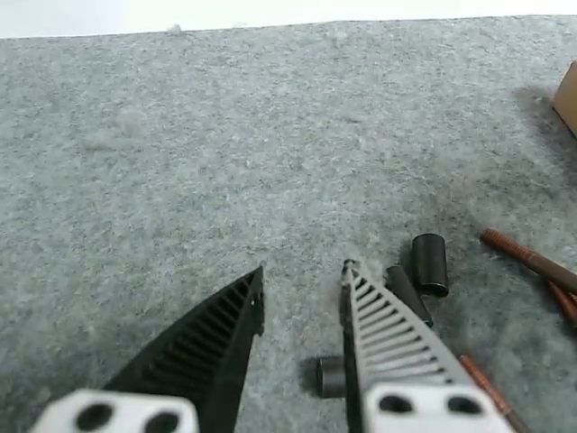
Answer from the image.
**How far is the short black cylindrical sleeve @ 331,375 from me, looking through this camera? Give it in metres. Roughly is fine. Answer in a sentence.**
The short black cylindrical sleeve @ 331,375 appears at a camera distance of 0.18m.

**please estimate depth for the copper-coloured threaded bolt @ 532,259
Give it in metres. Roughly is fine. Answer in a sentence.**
The camera sees the copper-coloured threaded bolt @ 532,259 at a depth of 0.23m.

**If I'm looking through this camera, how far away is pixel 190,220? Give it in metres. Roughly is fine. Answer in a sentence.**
Pixel 190,220 appears at a camera distance of 0.25m.

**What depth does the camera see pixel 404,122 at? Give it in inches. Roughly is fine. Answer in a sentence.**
From the viewpoint of this photo, pixel 404,122 is 13in away.

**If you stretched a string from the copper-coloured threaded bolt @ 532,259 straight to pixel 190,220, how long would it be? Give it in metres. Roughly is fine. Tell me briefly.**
Straight-line distance, the copper-coloured threaded bolt @ 532,259 to pixel 190,220: 0.20m.

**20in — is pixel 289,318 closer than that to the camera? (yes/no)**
yes

